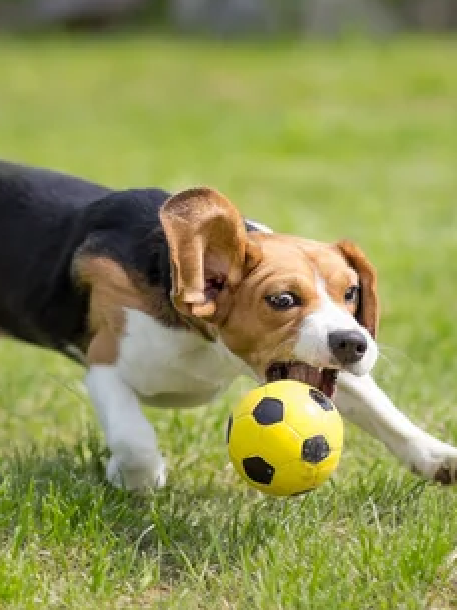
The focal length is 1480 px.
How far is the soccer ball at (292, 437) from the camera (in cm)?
368.9
